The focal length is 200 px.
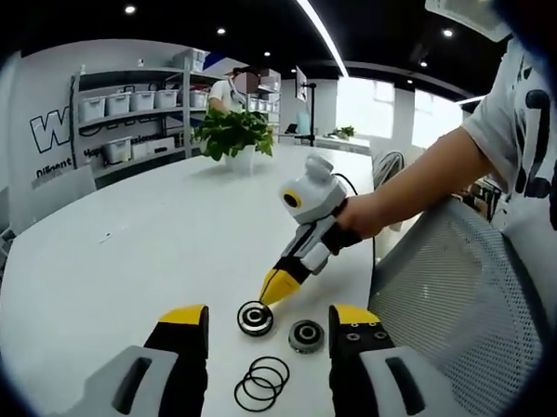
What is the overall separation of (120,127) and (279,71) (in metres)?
4.409

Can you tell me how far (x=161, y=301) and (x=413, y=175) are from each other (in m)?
0.416

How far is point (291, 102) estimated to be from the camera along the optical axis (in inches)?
197.52

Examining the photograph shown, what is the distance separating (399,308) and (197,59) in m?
3.144

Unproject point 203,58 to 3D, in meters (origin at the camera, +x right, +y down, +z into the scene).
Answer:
(-1.080, -2.199, 2.103)

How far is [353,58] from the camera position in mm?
3445

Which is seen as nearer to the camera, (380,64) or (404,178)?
(404,178)

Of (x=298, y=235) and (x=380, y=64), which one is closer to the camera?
(x=298, y=235)

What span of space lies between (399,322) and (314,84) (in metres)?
2.271

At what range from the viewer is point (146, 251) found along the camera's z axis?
33.8 centimetres

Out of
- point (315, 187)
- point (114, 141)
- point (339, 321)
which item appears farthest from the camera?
point (114, 141)

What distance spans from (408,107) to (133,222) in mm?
5962

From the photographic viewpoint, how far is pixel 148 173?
3.105 ft

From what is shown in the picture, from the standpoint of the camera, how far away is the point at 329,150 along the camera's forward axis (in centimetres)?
168.1

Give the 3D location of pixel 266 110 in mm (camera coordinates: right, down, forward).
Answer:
(-258, -2153, 3921)

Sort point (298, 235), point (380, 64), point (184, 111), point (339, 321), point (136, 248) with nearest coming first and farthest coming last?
point (339, 321)
point (298, 235)
point (136, 248)
point (184, 111)
point (380, 64)

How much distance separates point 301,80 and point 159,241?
7.024 ft

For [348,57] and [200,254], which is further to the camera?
[348,57]

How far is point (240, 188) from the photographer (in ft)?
2.274

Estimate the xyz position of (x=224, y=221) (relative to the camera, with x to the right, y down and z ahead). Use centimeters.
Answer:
(-13.2, 3.1, 47.1)

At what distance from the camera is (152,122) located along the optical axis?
2228mm

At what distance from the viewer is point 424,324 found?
0.527 ft

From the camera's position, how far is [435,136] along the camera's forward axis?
3792 mm
